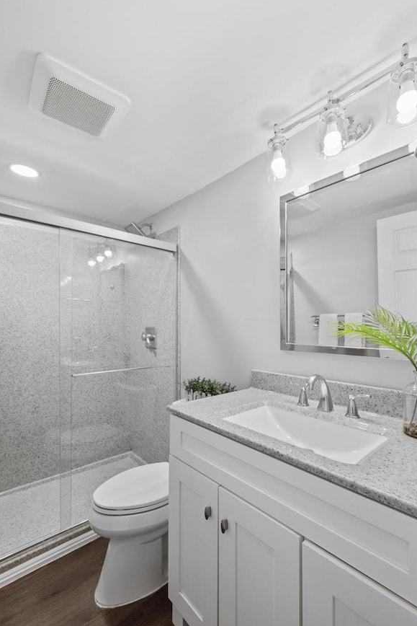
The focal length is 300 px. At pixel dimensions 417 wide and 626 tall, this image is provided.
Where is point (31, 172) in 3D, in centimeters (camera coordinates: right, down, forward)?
(-111, -88, 193)

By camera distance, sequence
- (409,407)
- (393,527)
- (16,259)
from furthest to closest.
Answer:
1. (16,259)
2. (409,407)
3. (393,527)

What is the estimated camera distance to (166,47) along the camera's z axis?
106 centimetres

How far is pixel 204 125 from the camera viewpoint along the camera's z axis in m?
1.44

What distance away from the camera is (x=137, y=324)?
7.17 ft

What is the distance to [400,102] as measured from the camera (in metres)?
0.91

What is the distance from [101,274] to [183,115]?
3.50ft

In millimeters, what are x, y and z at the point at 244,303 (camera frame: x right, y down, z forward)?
(212, -53, 1717)

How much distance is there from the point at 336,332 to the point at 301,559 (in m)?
0.83

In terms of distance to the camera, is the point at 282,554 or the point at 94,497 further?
the point at 94,497

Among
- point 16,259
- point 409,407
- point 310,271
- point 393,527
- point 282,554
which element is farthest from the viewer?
point 16,259

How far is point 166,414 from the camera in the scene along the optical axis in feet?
7.15

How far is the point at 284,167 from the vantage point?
1.32 metres

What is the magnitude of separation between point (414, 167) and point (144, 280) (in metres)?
1.68

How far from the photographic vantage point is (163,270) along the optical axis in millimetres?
2272

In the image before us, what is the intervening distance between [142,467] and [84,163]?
6.01 ft

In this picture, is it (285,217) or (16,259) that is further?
(16,259)

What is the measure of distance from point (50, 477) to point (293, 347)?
1.98 meters

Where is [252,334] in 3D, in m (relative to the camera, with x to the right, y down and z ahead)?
(0.25, 0.13, 1.66)

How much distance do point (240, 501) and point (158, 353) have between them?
4.75ft

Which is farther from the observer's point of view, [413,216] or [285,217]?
[285,217]

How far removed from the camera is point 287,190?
1.51 m

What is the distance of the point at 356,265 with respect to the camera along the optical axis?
1.23 meters
